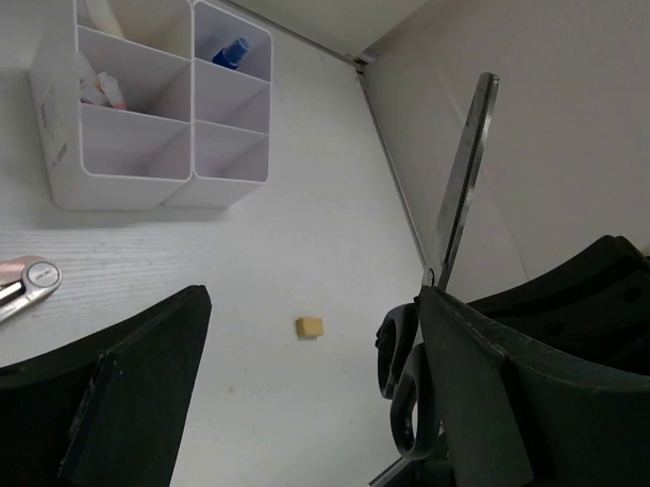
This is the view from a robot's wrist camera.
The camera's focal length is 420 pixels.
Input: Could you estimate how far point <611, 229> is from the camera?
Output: Approximately 66 centimeters.
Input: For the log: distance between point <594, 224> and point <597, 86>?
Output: Approximately 22 centimeters.
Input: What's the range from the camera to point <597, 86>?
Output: Approximately 67 centimeters.
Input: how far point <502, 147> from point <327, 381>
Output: Approximately 55 centimeters.
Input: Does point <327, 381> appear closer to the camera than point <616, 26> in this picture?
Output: Yes.
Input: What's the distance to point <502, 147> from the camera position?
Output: Approximately 77 centimeters.
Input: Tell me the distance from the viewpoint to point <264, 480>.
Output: Approximately 40 centimeters.
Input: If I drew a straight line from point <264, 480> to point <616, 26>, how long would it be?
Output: Approximately 81 centimeters.
